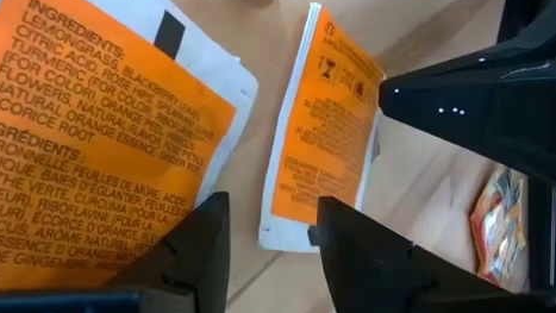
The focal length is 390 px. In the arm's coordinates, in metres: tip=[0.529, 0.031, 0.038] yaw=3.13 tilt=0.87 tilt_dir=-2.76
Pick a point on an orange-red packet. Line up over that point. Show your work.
Orange-red packet: at (329, 112)
Spot straight below the gripper: (245, 204)
Gap right in the picture ≈ 0.040 m
Gap up in the picture ≈ 0.029 m
Picture right, in the arm's axes = (cos(yaw), sin(yaw)) = (cos(3.13), sin(3.13)) = (-1.000, 0.012)
Picture up, in the arm's axes = (-sin(yaw), cos(yaw)) = (-0.012, -1.000)
Move = gap right × picture right + gap up × picture up = 0.040 × (-1.000, 0.012) + 0.029 × (-0.012, -1.000) = (-0.040, -0.029) m
Target = tip + move = (0.529, 0.031) + (-0.040, -0.029) = (0.489, 0.002) m
Length of the move = √((-0.040)² + (-0.029)²) = 0.049 m
Already lined up (within 0.02 m)? 0.049 ≥ 0.02, so no
